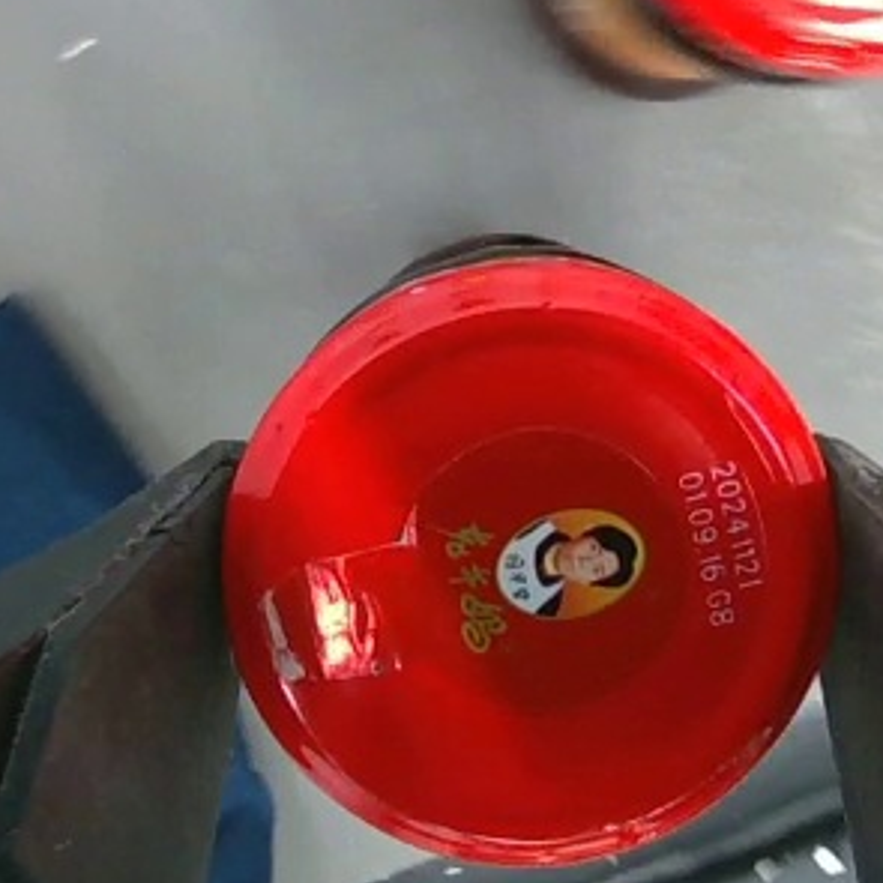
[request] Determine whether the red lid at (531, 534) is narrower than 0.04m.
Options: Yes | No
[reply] No
